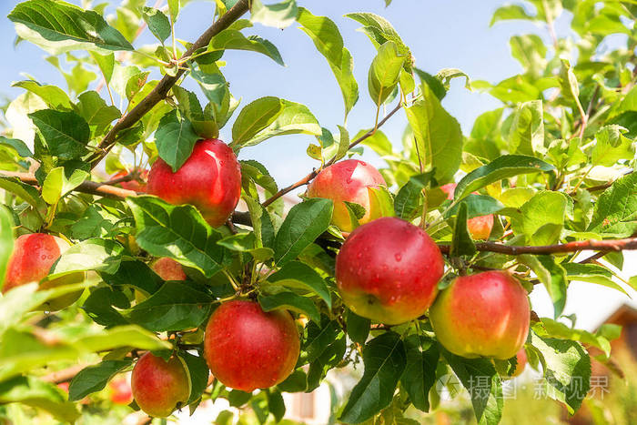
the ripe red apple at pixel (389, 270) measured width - 6.7 centimetres.
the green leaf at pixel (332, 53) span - 8.0 centimetres.
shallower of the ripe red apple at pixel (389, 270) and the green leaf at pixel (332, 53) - The ripe red apple.
